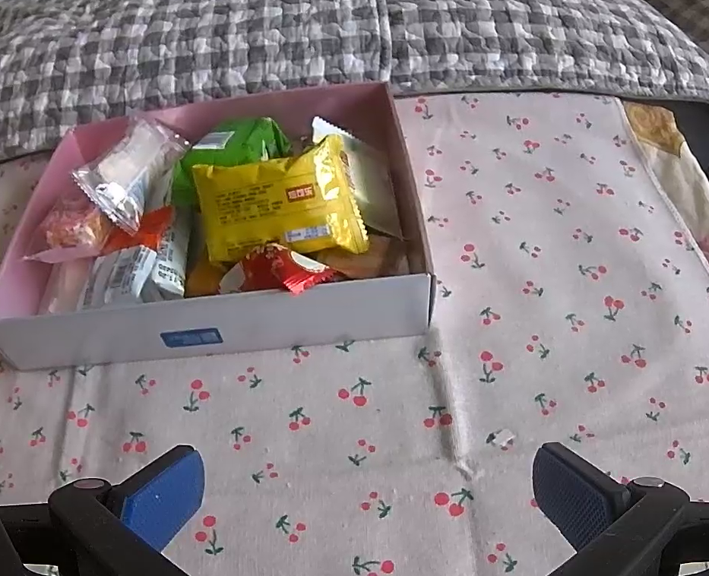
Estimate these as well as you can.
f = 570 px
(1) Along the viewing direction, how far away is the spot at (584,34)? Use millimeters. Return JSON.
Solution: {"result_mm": 424}
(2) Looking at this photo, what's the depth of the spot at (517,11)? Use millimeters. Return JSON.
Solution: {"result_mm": 431}
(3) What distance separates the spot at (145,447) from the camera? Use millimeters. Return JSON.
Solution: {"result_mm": 260}
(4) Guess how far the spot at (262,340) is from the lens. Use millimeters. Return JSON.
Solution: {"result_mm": 288}
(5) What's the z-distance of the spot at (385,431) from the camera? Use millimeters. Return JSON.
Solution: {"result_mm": 261}
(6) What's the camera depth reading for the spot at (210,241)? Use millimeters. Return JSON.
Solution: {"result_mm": 302}
